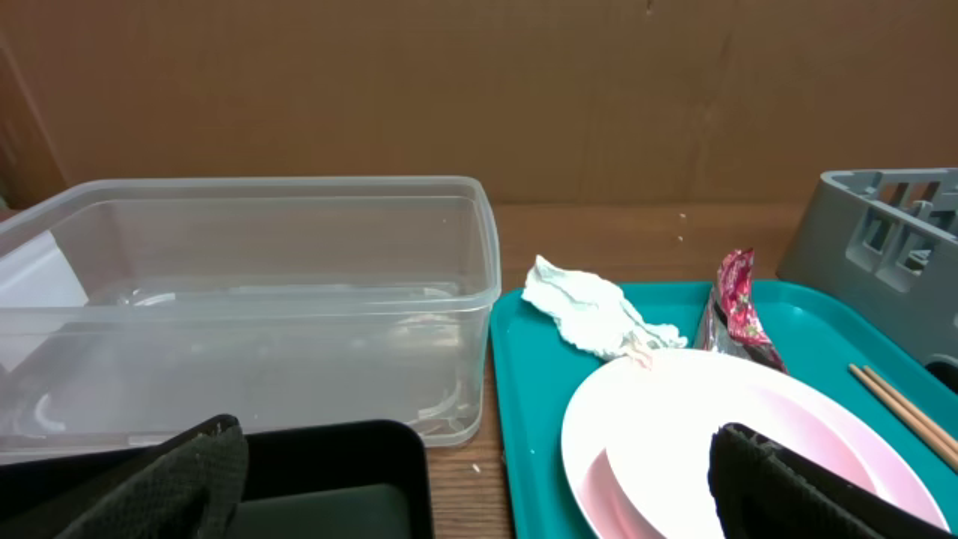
1. Which way should the camera pan to push the wooden chopstick located at (900, 410) out of the frame as quickly as possible: left or right?
left
2. Counting pixel columns from the left edge, does the wooden chopstick located at (900, 410) come after the middle column?
yes
